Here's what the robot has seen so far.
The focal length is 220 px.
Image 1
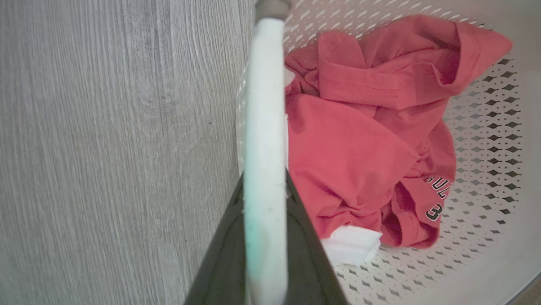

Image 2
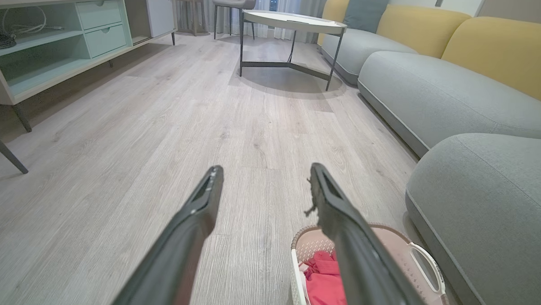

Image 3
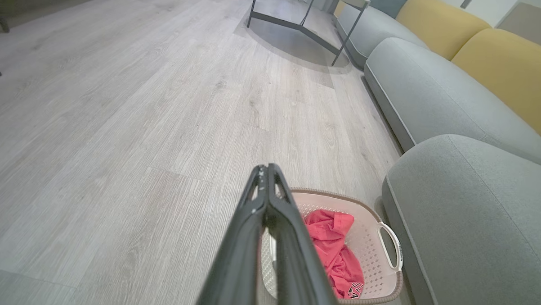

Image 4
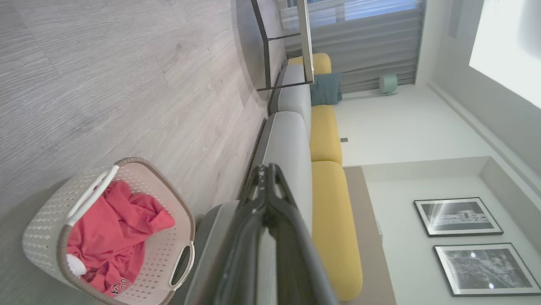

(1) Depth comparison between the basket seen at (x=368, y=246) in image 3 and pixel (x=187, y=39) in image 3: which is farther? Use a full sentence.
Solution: Seen from the camera, of the basket seen at (x=368, y=246) in image 3 and pixel (x=187, y=39) in image 3 the further one is pixel (x=187, y=39) in image 3.
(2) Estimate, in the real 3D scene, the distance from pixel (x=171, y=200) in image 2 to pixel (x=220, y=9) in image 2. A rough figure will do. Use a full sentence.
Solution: From pixel (x=171, y=200) in image 2 to pixel (x=220, y=9) in image 2 it is 336 cm.
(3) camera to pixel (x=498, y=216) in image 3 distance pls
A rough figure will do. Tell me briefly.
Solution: The scene depth at pixel (x=498, y=216) in image 3 is 44 cm.
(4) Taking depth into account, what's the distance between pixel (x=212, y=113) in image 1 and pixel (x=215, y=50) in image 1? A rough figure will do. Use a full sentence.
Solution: distance from pixel (x=212, y=113) in image 1 to pixel (x=215, y=50) in image 1 is roughly 6 cm
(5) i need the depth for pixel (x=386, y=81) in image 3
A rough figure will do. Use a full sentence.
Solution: From the lens, pixel (x=386, y=81) in image 3 is about 133 cm away.
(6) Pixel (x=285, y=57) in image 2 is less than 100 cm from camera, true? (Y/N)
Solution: N
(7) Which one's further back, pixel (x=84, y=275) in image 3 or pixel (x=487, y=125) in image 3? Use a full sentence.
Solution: Looking at pixel (x=84, y=275) in image 3 and pixel (x=487, y=125) in image 3, the one further back is pixel (x=487, y=125) in image 3.
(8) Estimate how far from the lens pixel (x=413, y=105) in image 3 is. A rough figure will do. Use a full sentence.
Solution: The distance between the lens and pixel (x=413, y=105) in image 3 is 107 cm.
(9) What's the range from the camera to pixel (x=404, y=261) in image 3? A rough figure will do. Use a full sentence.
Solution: From the lens, pixel (x=404, y=261) in image 3 is about 61 cm away.
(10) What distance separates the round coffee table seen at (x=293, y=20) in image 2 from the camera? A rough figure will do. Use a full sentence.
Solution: The picture puts the round coffee table seen at (x=293, y=20) in image 2 at a depth of 149 cm.
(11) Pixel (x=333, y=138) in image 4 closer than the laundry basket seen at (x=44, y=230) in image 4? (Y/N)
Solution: N
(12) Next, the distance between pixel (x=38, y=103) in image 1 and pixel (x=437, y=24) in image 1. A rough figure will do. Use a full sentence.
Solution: distance from pixel (x=38, y=103) in image 1 to pixel (x=437, y=24) in image 1 is roughly 34 cm
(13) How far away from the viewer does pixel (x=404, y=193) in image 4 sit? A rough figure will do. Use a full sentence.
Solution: Along the camera's viewing axis, pixel (x=404, y=193) in image 4 is 257 cm out.
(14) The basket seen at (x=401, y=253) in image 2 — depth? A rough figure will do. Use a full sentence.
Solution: The camera is separated from the basket seen at (x=401, y=253) in image 2 by 52 cm.
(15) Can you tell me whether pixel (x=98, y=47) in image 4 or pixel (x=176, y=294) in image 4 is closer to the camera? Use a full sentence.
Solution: Checking pixel (x=98, y=47) in image 4 against pixel (x=176, y=294) in image 4, the one with less depth is pixel (x=98, y=47) in image 4.
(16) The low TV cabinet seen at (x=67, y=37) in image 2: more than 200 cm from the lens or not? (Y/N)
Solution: N
